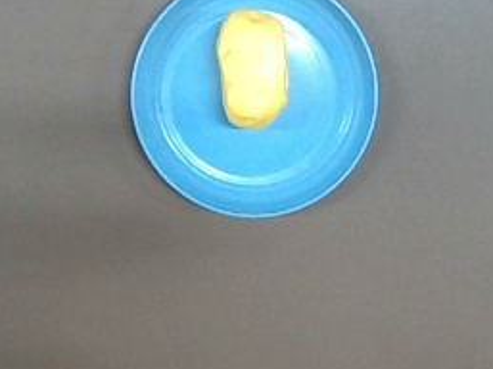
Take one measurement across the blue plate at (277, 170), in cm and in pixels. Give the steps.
Physical size ≈ 19.5 cm
Edge pixels: (131, 94), (376, 94)
Apparent size = 376 - 131 = 245 px
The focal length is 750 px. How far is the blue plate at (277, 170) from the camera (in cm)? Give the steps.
Distance from the camera = focal length · physical size / apparent size = 750 · 19.5 / 245 = 59.7 cm
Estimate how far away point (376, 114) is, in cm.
60.6
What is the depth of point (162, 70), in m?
0.60
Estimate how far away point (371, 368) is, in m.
0.64
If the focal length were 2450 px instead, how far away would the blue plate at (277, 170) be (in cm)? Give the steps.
Distance from the camera = focal length · physical size / apparent size = 2450 · 19.5 / 245 = 195.0 cm
